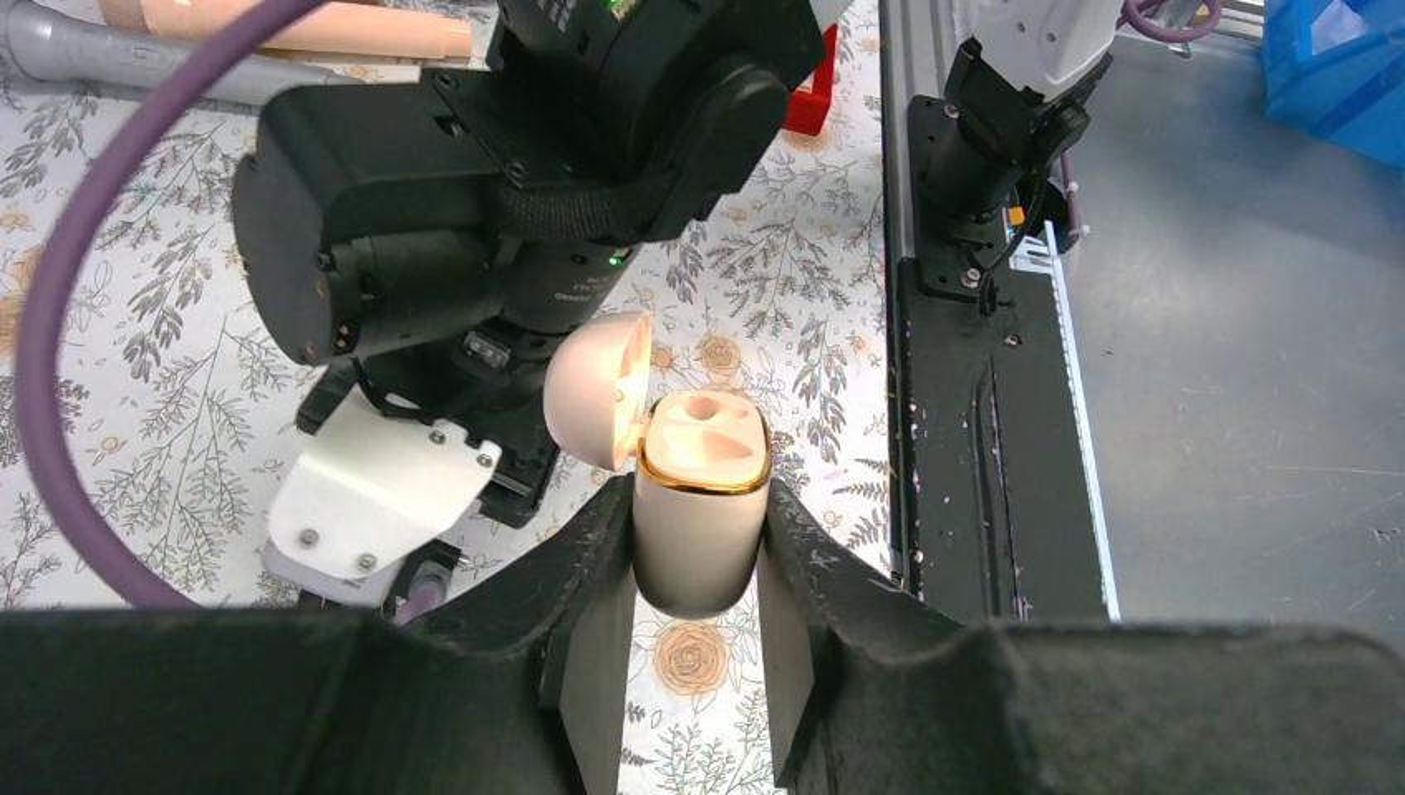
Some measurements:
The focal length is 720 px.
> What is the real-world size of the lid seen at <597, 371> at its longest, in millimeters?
25 millimeters or so.
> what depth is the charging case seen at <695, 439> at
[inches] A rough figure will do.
Close to 4 inches.
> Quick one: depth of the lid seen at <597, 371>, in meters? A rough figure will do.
Looks like 0.11 meters.
